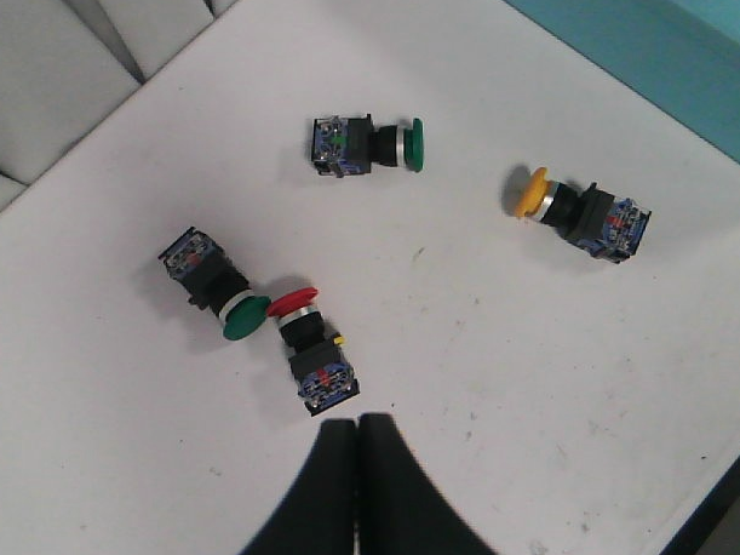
> Depth estimate for the spot at pixel column 666, row 342, please.
about 39.1 cm
> Which is closer: the spot at pixel column 96, row 139, the spot at pixel column 224, row 547?
the spot at pixel column 224, row 547
> What is the depth value of the spot at pixel column 168, row 302?
about 43.0 cm
> When you look at this picture and think about how far things are from the camera, which would you say is nearer, the spot at pixel column 137, row 120 or the spot at pixel column 688, row 410?
the spot at pixel column 688, row 410
> Estimate the distance that separates the spot at pixel column 666, row 342 and the spot at pixel column 96, row 139.
about 43.7 cm
> The spot at pixel column 75, row 245: less than 110 cm from camera? (Y/N)
Y
> distance the spot at pixel column 688, row 410 and the spot at pixel column 224, row 547
about 30.9 cm
